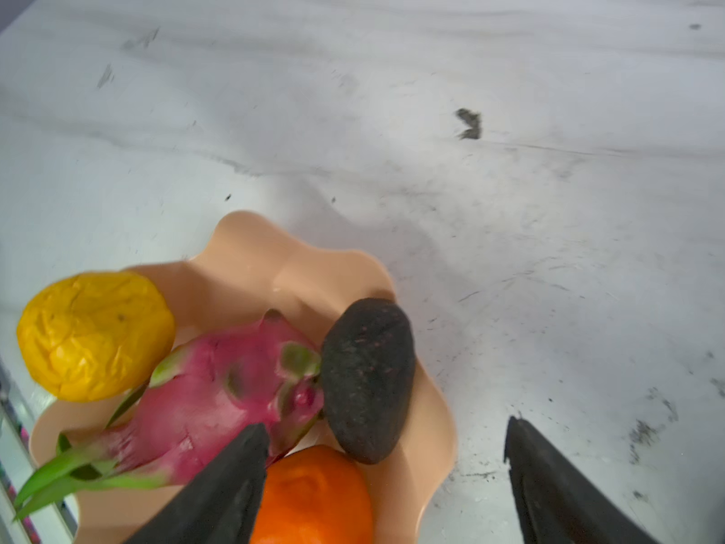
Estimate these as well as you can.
Operator: To tow the orange located at (97, 323) toward the nearer side edge of the picture, do you pull it right?
Robot: no
Operator: With x counting up from the image's left edge, would assigning the magenta dragon fruit located at (233, 380)'s x to the orange located at (97, 323) by mistake give an x that is too large or too small?
Robot: too large
Operator: Which sideways direction, right or left, would not bring the gripper nearer to the magenta dragon fruit located at (233, 380) as the camera sees it?
Robot: right
